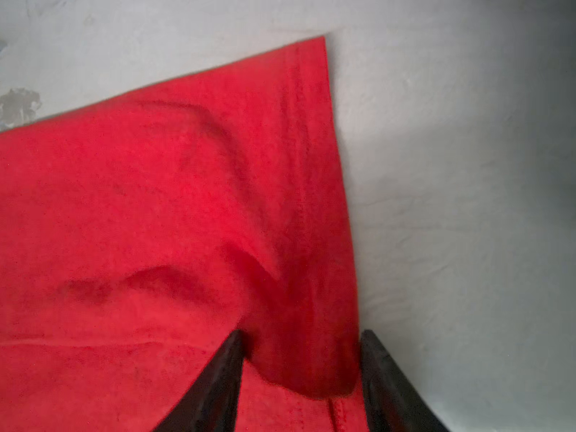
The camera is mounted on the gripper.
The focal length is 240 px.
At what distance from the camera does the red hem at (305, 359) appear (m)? 0.103 meters.
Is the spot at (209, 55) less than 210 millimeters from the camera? Yes.
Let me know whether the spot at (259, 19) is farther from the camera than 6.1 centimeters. Yes.
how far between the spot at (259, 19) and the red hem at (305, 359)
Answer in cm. 15.2 centimeters.
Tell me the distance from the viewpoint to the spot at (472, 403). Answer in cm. 8.9 centimeters.
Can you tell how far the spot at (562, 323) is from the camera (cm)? 8.2 centimeters.
